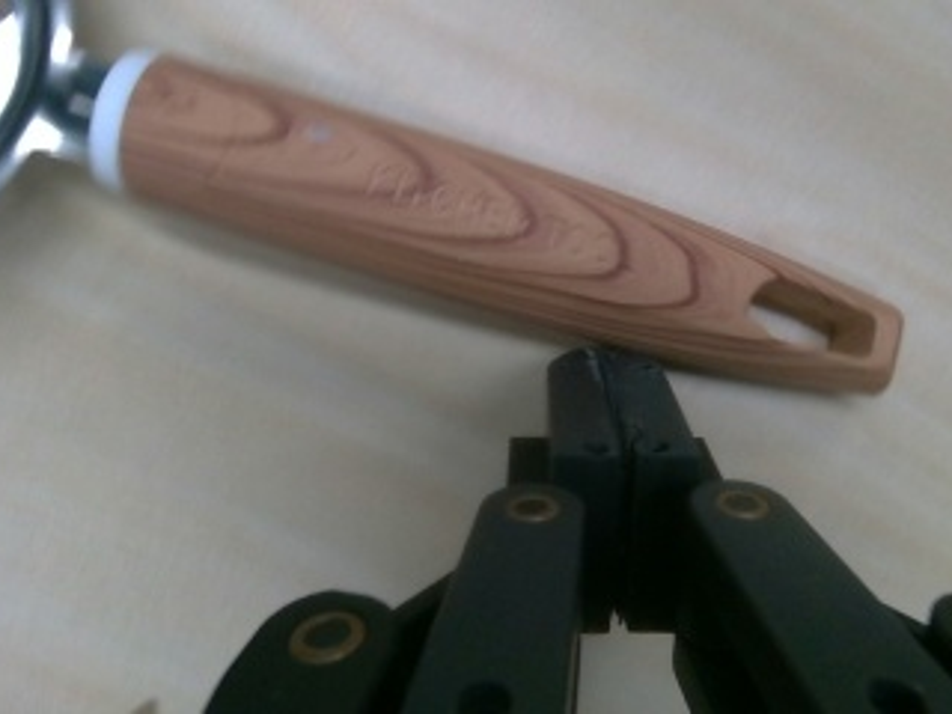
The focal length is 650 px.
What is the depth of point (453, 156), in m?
0.112
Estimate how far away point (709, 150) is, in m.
0.126
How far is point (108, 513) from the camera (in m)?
0.115
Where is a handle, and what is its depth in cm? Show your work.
Position in the image: (394, 200)
Edges: (95, 109), (894, 355)
Size in pixels = sqrt((894 - 95)**2 + (355 - 109)**2) = 836 px
Real size ~ 14.8 cm
Depth = focal length * real size / size in pixels = 650 * 14.8 / 836 = 11.5 cm
